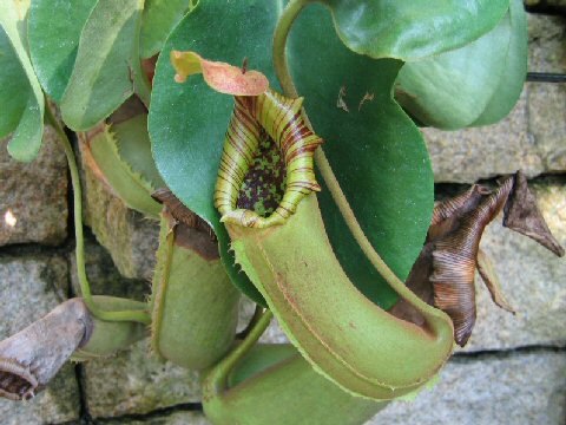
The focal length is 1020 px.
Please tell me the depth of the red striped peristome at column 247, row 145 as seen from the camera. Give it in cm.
59.9 cm, roughly.
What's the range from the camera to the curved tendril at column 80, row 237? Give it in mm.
The camera is 712 mm from the curved tendril at column 80, row 237.
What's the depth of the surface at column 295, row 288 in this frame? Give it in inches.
I'd estimate 22.9 in.
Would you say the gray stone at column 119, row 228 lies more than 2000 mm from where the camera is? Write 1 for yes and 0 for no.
0
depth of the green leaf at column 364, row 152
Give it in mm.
Roughly 630 mm.
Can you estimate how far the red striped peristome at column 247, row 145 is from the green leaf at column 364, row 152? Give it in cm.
I get 7.8 cm.
